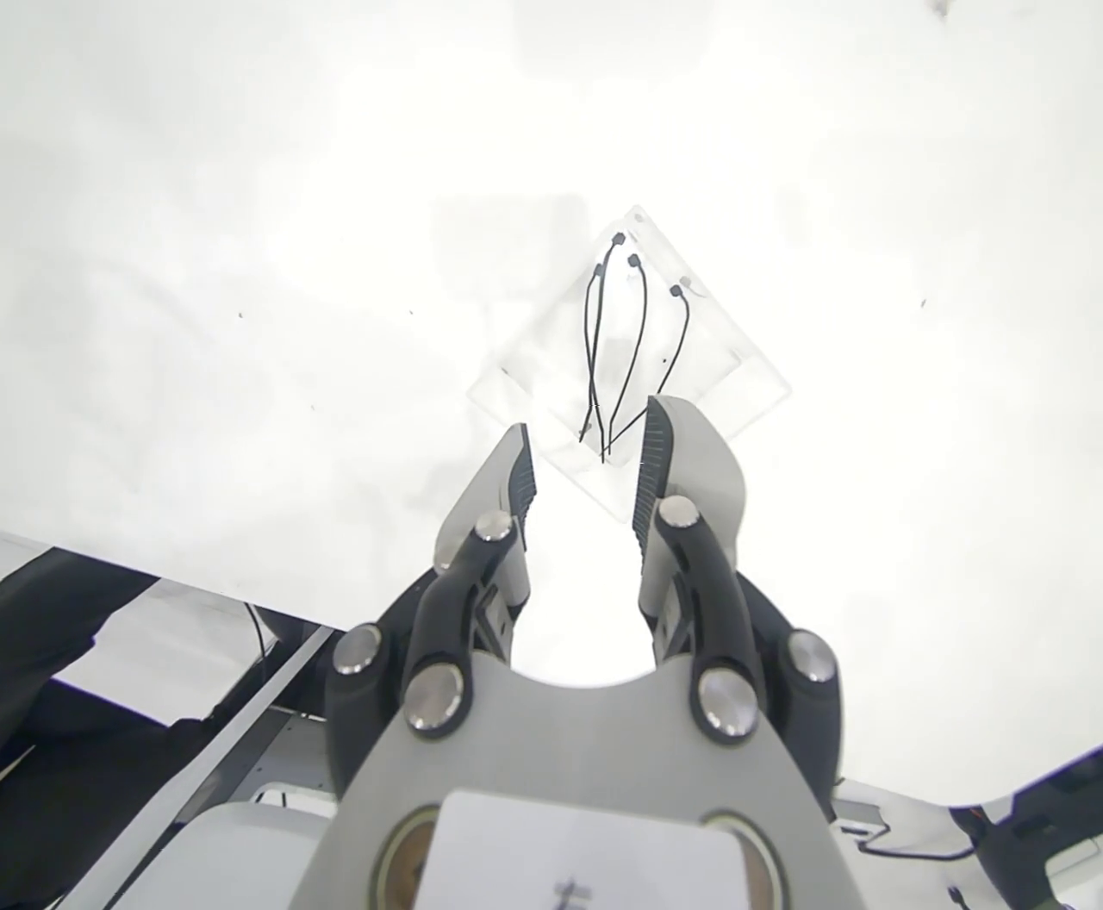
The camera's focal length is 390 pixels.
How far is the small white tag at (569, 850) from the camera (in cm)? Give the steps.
Actual size: about 3.6 cm
Opposite edges: (430, 850), (741, 850)
Apparent size = 741 - 430 = 311 px
Depth = focal length * actual size / apparent size = 390 * 3.6 / 311 = 4.5 cm
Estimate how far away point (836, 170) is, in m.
0.153
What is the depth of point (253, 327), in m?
0.180
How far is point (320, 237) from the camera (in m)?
0.164
